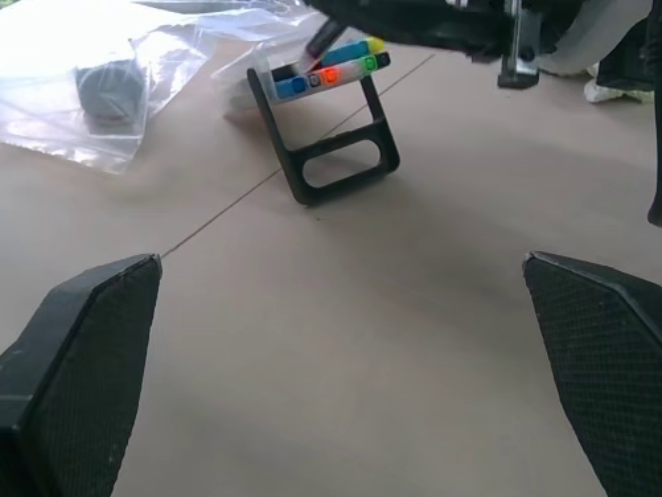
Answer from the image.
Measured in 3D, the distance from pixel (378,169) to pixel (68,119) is 25 cm.
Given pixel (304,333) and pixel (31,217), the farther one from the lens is pixel (31,217).
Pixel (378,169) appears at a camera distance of 35 cm.
